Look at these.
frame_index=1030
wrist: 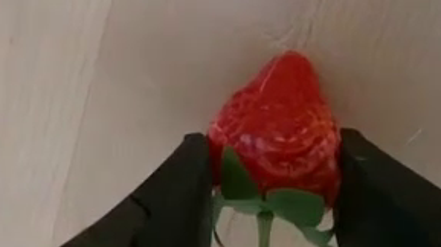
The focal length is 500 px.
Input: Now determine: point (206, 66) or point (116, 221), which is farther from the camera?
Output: point (206, 66)
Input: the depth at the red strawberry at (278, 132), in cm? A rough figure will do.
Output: 9
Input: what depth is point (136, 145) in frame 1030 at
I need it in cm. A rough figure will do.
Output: 12
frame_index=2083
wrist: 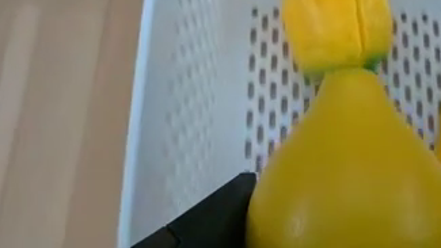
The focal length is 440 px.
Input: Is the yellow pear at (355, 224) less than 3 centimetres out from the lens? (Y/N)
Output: N
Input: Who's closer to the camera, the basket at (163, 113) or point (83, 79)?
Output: basket at (163, 113)
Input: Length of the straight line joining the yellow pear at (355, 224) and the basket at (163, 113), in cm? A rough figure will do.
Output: 9
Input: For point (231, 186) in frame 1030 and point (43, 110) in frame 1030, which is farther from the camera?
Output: point (43, 110) in frame 1030
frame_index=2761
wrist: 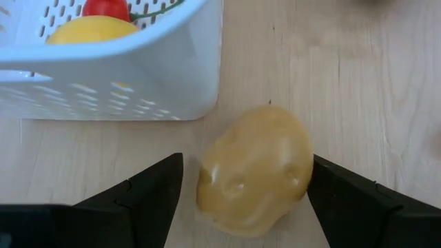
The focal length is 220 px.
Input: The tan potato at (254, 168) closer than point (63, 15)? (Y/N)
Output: Y
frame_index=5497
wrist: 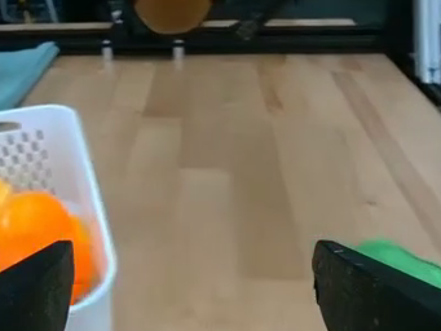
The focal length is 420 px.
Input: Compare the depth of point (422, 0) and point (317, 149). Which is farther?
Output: point (422, 0)
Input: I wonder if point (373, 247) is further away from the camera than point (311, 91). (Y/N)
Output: N
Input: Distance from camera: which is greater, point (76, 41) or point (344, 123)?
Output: point (76, 41)
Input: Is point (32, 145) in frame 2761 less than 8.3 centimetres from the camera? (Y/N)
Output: N
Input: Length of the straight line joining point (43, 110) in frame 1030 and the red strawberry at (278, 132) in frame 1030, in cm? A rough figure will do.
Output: 6
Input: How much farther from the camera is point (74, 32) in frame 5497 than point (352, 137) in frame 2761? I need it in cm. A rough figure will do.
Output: 55
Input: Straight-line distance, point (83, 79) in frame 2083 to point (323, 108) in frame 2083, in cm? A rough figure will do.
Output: 17
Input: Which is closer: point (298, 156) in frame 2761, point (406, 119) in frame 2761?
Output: point (298, 156) in frame 2761
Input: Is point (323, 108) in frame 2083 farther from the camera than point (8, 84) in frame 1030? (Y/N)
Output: N
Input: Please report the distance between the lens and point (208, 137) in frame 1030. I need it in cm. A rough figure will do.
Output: 10
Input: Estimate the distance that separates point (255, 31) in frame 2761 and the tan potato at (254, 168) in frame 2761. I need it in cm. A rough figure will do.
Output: 9
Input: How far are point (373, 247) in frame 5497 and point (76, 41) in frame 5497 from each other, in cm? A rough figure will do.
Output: 54
